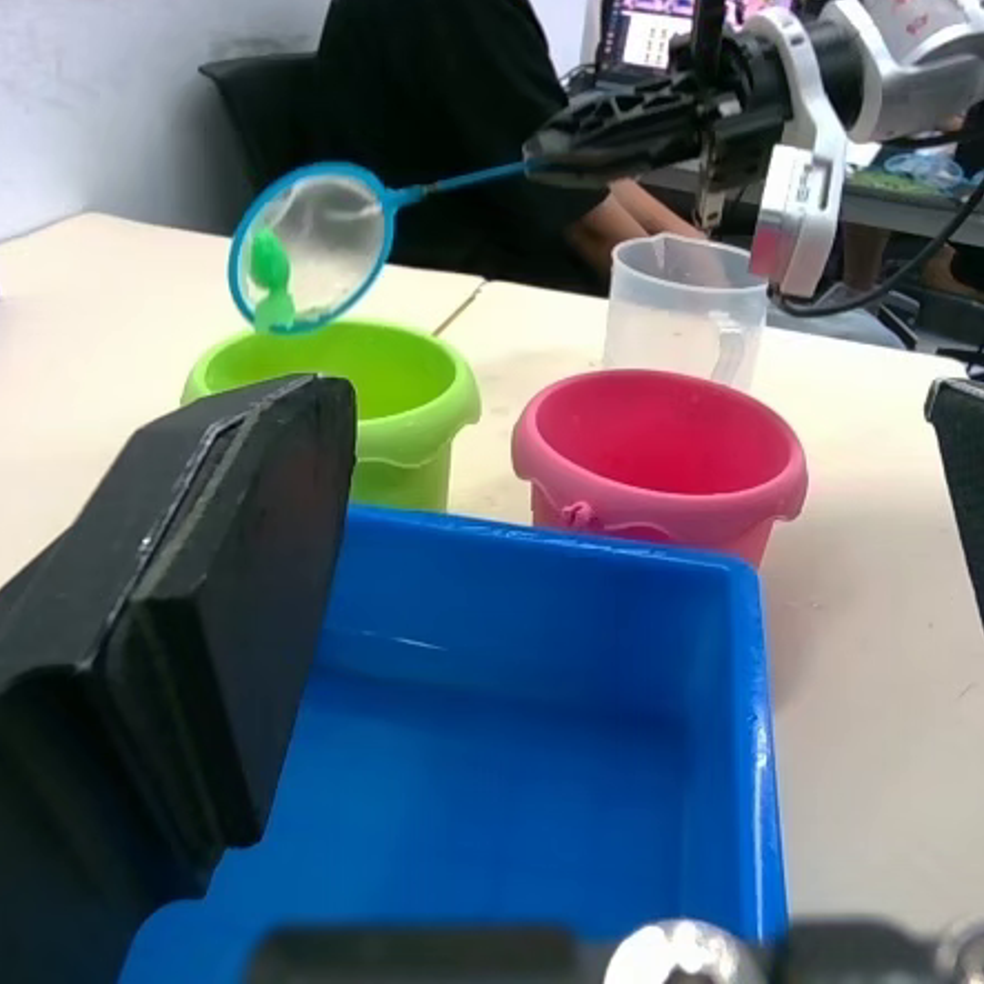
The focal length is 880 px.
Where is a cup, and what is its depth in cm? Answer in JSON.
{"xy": [687, 307], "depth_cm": 45.4}
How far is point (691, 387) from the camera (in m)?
0.41
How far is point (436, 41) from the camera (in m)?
0.92
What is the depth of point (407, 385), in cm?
42.2
